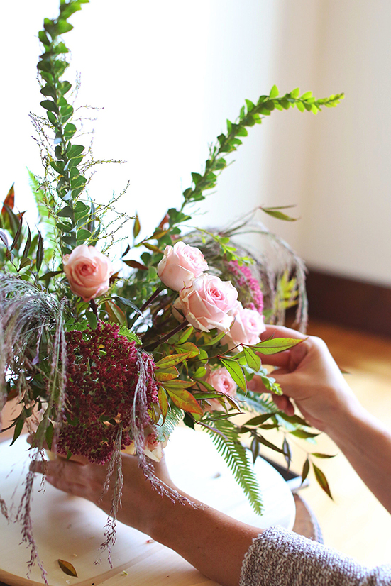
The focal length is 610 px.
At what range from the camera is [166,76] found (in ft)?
7.20

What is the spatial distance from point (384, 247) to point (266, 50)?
3.88ft

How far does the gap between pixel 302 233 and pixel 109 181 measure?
1.69m

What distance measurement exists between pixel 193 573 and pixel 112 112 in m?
1.57

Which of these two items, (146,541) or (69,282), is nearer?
(69,282)

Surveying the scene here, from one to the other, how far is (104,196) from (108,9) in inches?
22.5

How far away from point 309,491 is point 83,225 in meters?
1.44

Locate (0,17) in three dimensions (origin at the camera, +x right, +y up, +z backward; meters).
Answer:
(-0.50, 0.70, -1.56)

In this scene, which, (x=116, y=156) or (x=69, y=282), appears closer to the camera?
(x=69, y=282)

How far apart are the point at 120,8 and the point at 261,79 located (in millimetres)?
946

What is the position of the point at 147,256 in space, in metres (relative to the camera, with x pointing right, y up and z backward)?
(-0.07, 0.05, -0.89)

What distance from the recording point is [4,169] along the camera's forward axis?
1.67 meters

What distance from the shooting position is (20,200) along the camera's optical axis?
5.63 feet

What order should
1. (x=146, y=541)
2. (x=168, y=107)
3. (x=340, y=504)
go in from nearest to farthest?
(x=146, y=541) < (x=340, y=504) < (x=168, y=107)

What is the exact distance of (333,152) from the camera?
3239 mm

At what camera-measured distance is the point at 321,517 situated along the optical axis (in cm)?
180

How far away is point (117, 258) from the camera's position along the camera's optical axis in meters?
0.79

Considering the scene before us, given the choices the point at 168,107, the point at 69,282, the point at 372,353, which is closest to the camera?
the point at 69,282

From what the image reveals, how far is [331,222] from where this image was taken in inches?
131

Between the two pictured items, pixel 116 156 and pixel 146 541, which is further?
pixel 116 156

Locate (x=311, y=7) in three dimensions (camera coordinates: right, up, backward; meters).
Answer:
(0.57, 1.40, -2.99)

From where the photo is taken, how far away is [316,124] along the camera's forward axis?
325 centimetres

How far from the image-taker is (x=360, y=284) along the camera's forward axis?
3.28 meters
